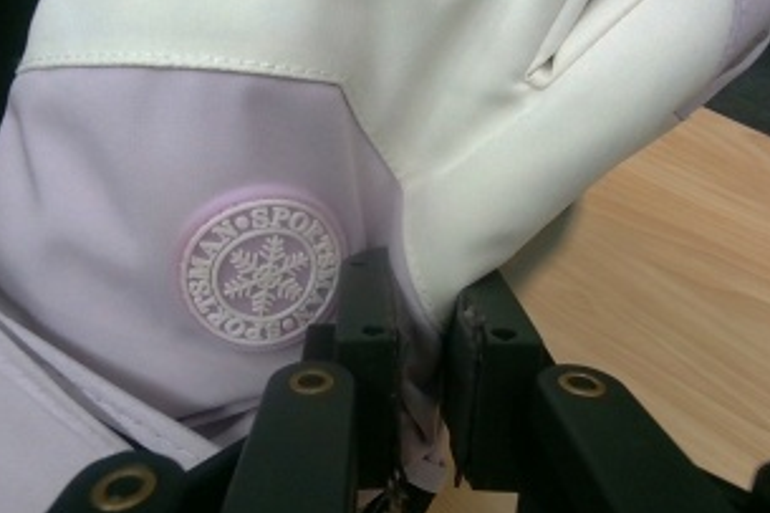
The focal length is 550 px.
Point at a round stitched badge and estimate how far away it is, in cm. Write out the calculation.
Pixel: (258, 266)
Edge pixels: (183, 274), (337, 274)
Span in pixels = 337 − 183 = 154 px
Actual span ≈ 2.5 cm
Depth = focal length × actual span / span in pixels = 550 × 2.5 / 154 = 8.9 cm
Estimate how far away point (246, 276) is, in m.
0.089
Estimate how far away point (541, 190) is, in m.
0.088
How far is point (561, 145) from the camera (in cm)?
8.5
